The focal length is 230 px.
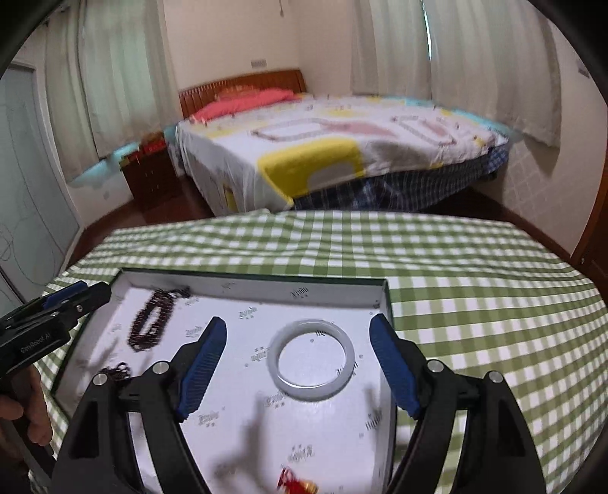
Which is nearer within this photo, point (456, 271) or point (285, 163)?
point (456, 271)

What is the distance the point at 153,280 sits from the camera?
25.4cm

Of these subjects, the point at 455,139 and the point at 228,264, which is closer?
the point at 228,264

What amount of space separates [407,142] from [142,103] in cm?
222.4

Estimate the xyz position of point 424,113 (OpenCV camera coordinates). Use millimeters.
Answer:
(625, -718, 846)

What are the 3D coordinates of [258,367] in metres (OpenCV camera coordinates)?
(-0.032, 0.089, 0.179)

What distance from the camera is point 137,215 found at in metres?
1.726

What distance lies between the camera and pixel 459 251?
27.2cm

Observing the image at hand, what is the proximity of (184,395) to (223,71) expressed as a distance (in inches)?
104.11

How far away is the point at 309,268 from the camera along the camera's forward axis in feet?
0.769

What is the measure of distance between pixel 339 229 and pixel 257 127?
0.522 meters

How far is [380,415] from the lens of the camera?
0.438 ft

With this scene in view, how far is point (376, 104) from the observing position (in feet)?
3.410

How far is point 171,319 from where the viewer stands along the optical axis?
0.225 metres

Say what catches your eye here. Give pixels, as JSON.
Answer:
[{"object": "white bangle", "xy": [312, 359]}, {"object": "bead string", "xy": [150, 323]}]

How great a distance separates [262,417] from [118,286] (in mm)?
255

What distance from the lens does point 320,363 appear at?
17.5cm

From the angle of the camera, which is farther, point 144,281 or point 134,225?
point 134,225
